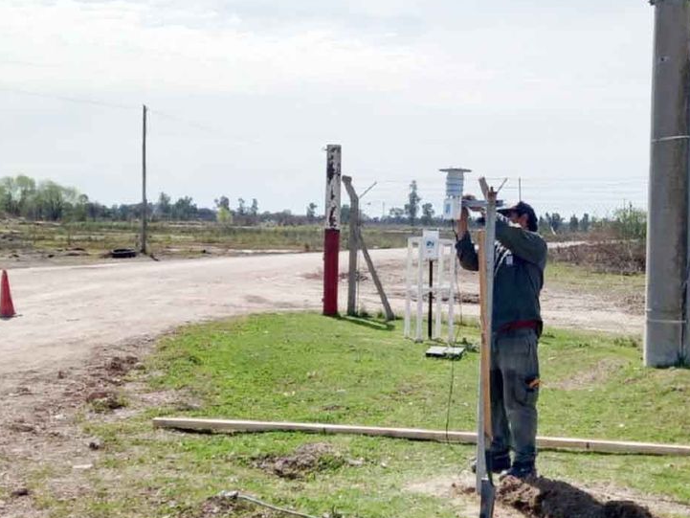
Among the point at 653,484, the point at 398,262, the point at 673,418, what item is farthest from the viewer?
the point at 398,262

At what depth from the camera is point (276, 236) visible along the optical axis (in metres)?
74.8

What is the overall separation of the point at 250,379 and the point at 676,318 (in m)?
4.87

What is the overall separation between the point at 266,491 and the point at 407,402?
3.43 metres

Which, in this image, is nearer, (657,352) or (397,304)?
(657,352)

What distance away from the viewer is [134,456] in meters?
7.75

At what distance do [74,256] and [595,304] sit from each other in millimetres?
23783

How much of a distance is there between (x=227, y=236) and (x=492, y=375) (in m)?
65.7

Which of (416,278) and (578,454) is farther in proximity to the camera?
(416,278)

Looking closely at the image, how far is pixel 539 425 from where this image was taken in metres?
9.12

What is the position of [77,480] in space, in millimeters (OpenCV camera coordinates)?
(-1823, 1511, 7071)

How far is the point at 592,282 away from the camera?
28.8 m

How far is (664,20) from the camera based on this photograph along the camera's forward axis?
36.6 ft

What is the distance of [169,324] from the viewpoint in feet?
52.7

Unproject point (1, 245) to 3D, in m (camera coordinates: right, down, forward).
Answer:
(-14.71, -0.62, 44.20)

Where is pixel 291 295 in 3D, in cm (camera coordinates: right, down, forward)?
(-120, 82, 2291)

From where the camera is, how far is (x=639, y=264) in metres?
32.0

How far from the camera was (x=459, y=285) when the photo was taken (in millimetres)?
24307

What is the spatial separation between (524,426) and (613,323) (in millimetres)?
11770

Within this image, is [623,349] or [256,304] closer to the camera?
[623,349]

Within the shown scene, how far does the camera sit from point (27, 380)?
10.7 meters

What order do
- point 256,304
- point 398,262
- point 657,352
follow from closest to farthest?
point 657,352 < point 256,304 < point 398,262

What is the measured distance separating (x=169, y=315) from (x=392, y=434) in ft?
31.2
